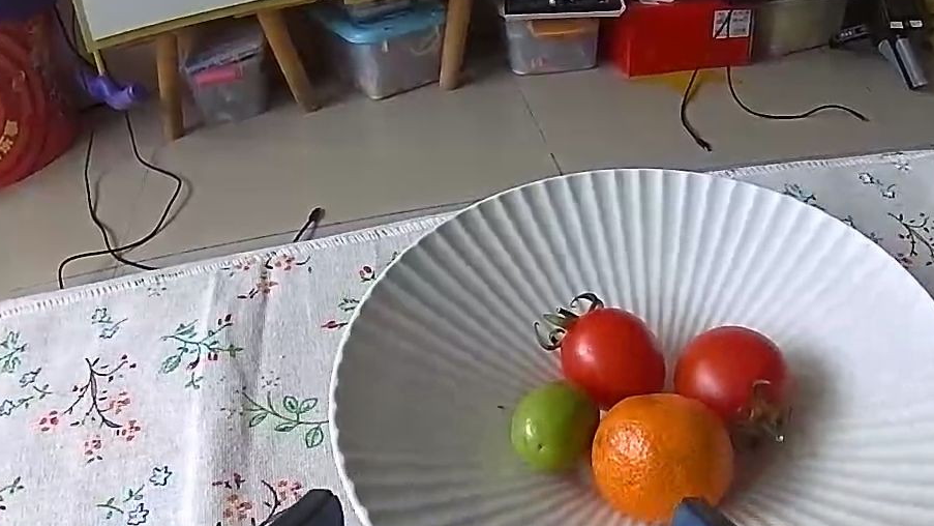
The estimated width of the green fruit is 2.5 centimeters.
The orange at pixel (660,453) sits 21.5 centimeters from the camera.
